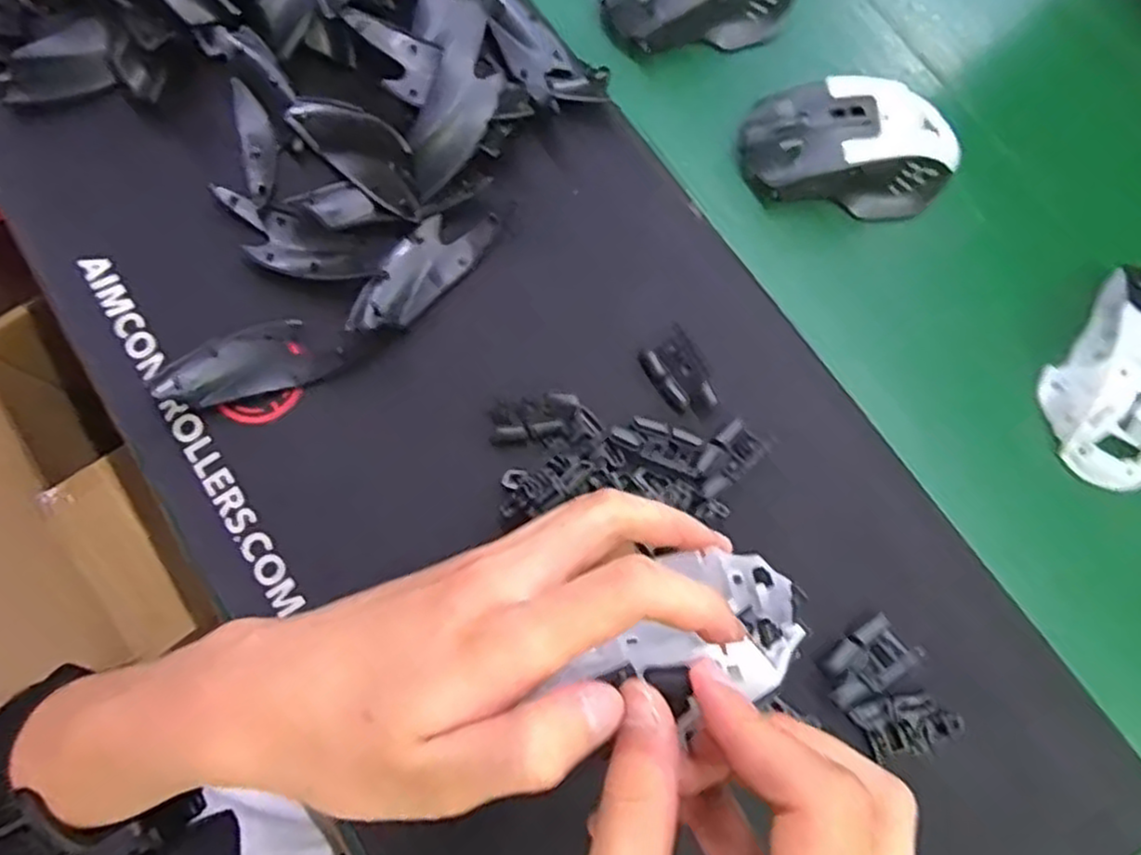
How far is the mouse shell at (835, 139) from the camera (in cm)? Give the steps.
Opposite edges: (739, 126), (958, 166)
Actual span ≈ 11.9 cm
Span in pixels = sqrt((958 - 739)^2 + (166 - 126)^2) = 223 px
Focal length ≈ 730 px
Distance = focal length * actual span / span in pixels = 730 * 11.9 / 223 = 39.0 cm
